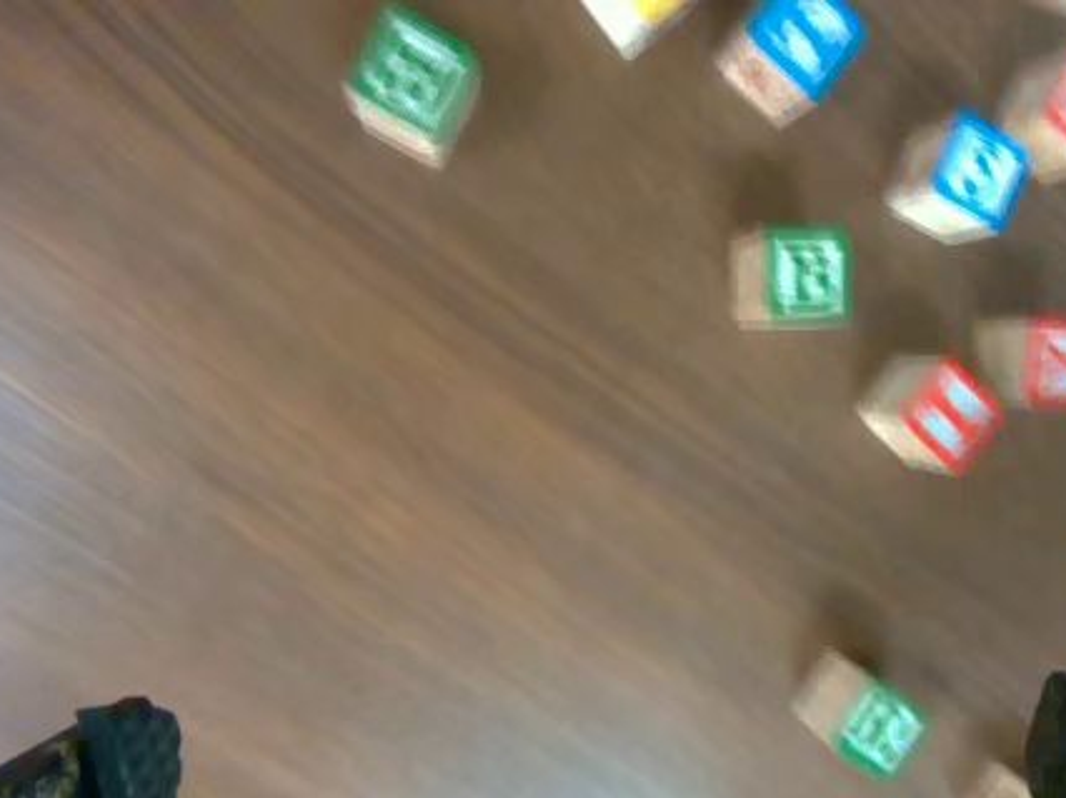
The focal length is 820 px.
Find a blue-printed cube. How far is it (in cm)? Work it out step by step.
Position in the image: (964, 163)
Endpoints: (906, 152), (1014, 206)
Span in the image = sqrt((1014 - 906)^2 + (206 - 152)^2) = 121 px
Actual span: about 4.4 cm
Depth = focal length * actual span / span in the image = 820 * 4.4 / 121 = 29.8 cm
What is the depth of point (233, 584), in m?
0.287
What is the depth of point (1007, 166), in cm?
28.8
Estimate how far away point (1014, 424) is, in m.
0.334
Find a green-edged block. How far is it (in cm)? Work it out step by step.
Position in the image: (809, 258)
Endpoints: (808, 228), (808, 326)
Span in the image = 326 - 228 = 98 px
Actual span: about 3.3 cm
Depth = focal length * actual span / span in the image = 820 * 3.3 / 98 = 27.6 cm
